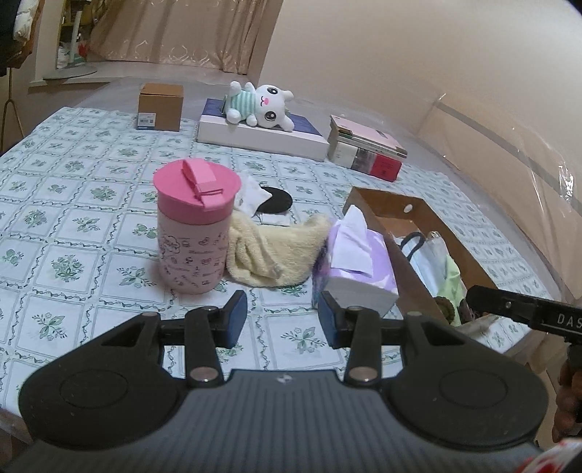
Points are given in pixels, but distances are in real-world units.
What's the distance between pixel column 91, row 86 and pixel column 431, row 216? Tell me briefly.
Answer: Close to 1711 millimetres.
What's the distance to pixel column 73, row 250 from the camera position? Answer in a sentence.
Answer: That's 285 millimetres.
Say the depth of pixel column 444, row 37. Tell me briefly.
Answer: Maybe 1283 millimetres.
